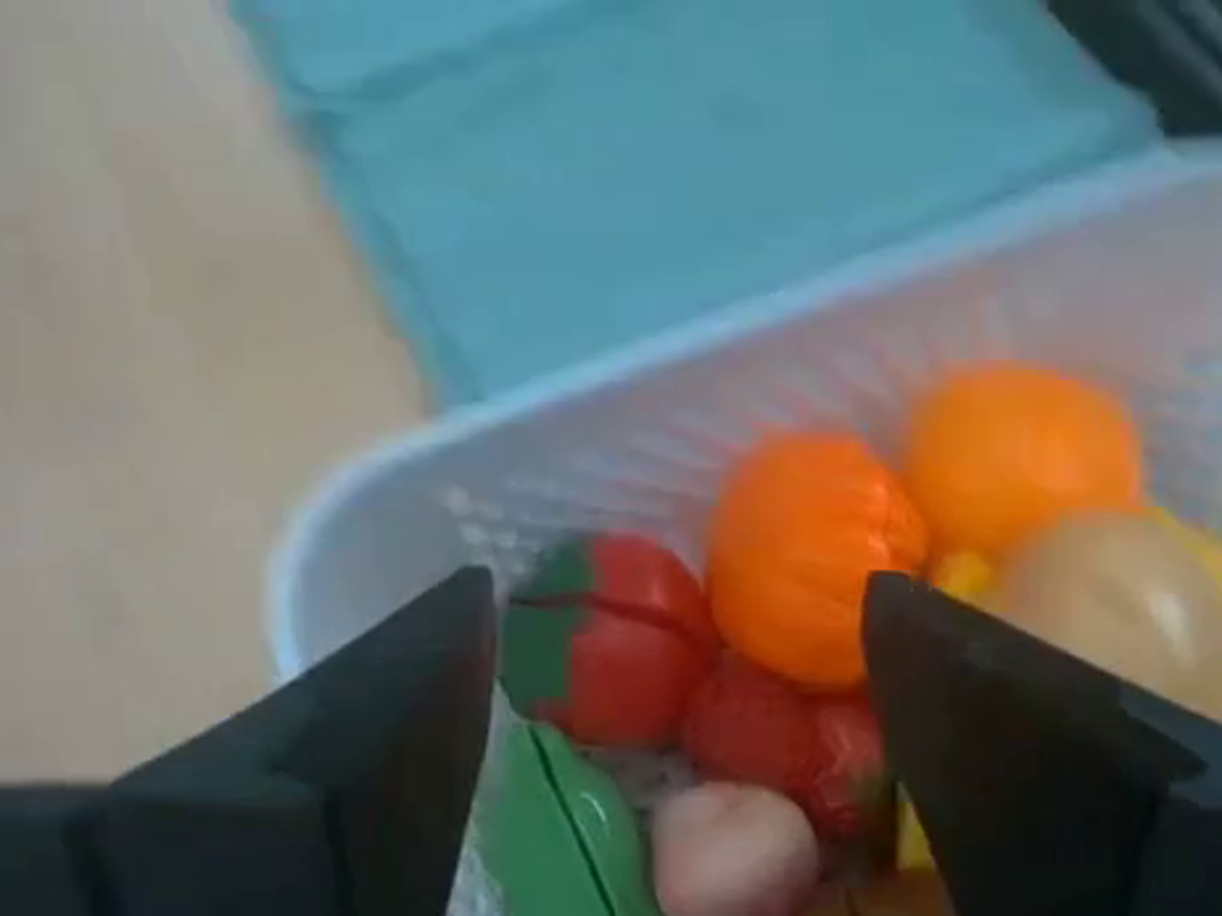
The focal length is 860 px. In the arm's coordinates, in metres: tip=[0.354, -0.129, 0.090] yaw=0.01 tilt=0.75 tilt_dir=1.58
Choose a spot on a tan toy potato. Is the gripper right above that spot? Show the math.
Tan toy potato: at (1104, 584)
Where the gripper would land: (664, 689)
Gap right in the picture ≈ 0.071 m
Gap up in the picture ≈ 0.012 m
Picture right, in the arm's axes = (cos(yaw), sin(yaw)) = (cos(0.01), sin(0.01)) = (1.000, 0.010)
Picture up, in the arm's axes = (-sin(yaw), cos(yaw)) = (-0.010, 1.000)
Move = gap right * picture right + gap up * picture up = 0.071 * (1.000, 0.010) + 0.012 * (-0.010, 1.000) = (0.071, 0.013) m
New position = tip + move = (0.354, -0.129) + (0.071, 0.013) = (0.425, -0.116) m
Length of the move = sqrt(0.071^2 + 0.013^2) = 0.072 m
Lined up (within 0.02 m)? 0.072 >= 0.02, so no
